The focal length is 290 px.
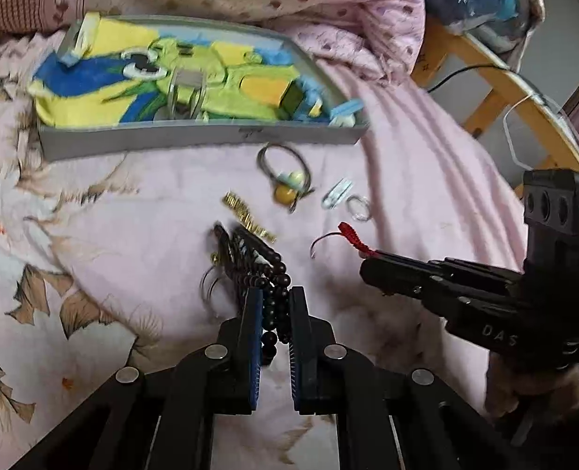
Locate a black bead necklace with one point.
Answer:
(265, 269)

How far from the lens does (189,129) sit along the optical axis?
210mm

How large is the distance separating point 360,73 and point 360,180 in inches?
12.42

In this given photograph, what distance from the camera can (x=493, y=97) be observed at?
45.5 cm

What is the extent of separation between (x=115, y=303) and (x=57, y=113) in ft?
0.59

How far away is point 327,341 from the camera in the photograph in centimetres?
8.0

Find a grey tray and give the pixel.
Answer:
(200,138)

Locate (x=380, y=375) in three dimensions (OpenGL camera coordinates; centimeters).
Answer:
(2.5, -3.8, -6.9)

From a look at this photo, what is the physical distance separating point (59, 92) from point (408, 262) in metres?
0.33

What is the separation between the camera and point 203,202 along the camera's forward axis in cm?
20.6

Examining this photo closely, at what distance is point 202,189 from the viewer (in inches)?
8.31

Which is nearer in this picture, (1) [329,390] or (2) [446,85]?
(1) [329,390]

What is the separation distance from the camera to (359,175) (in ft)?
1.01

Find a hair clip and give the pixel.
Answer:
(188, 94)

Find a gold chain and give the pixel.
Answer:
(249, 223)

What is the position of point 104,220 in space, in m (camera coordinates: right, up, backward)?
(-0.121, 0.008, -0.162)

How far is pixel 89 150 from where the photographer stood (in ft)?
0.57

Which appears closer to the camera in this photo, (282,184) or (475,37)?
(282,184)

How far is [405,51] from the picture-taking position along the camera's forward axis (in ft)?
1.48

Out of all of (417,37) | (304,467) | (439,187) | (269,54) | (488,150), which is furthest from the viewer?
(488,150)

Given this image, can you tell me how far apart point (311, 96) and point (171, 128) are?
5.78 inches
